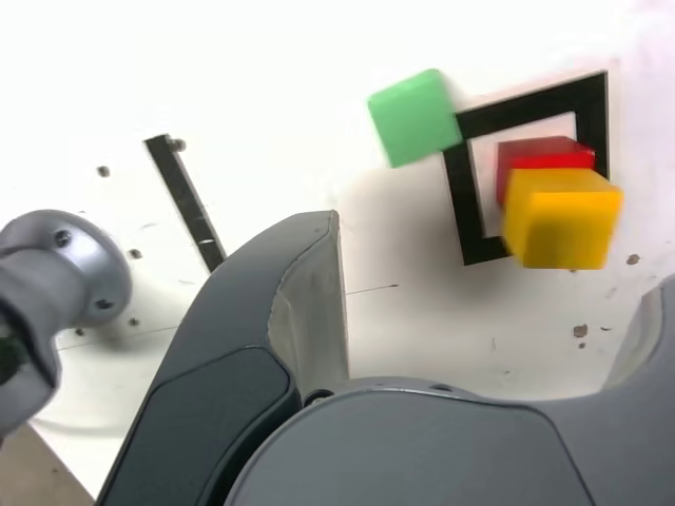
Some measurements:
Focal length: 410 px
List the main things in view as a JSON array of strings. ["green cube", "red cube", "yellow cube", "black square outline", "black strip", "grey gripper", "rounded grey part with screws"]
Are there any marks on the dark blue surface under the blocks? The surface under the blocks is white, not dark blue, and it has some small dark spots and scratches.
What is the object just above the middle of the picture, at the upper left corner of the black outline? It is a green cube.
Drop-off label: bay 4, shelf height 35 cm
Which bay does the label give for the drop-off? Bay 4
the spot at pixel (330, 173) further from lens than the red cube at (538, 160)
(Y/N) Y.
